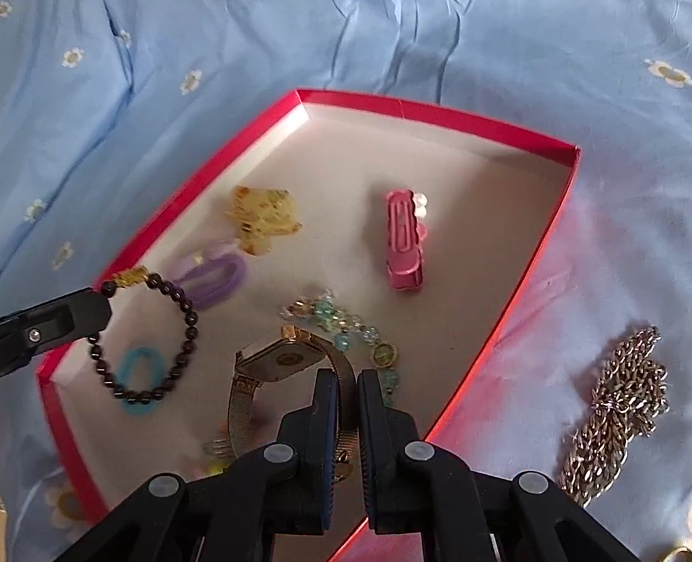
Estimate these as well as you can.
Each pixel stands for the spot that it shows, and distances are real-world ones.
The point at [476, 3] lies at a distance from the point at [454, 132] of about 218 millimeters.
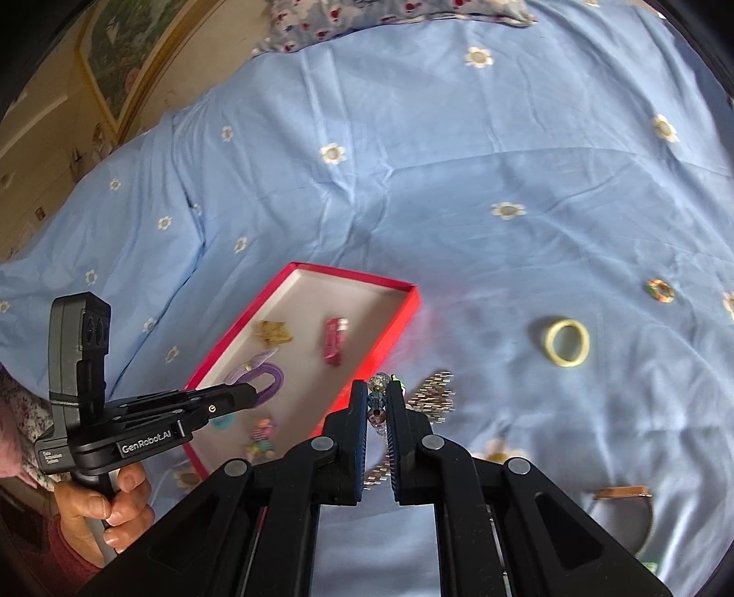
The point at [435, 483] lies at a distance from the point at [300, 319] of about 308 millimeters.
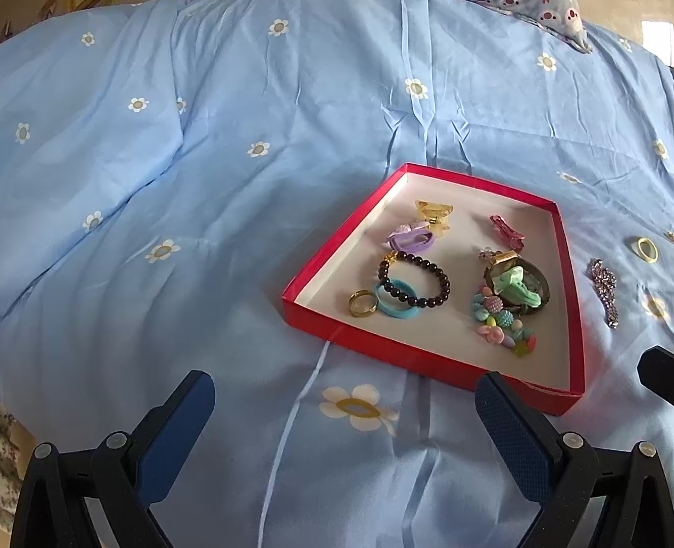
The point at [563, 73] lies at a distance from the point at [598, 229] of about 420 millimeters.
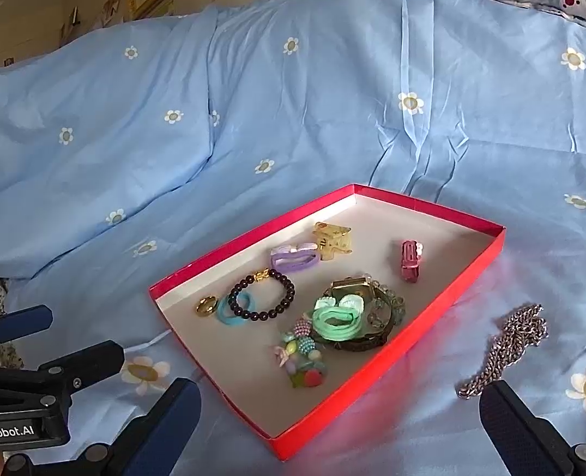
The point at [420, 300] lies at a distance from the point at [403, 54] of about 504 millimeters.
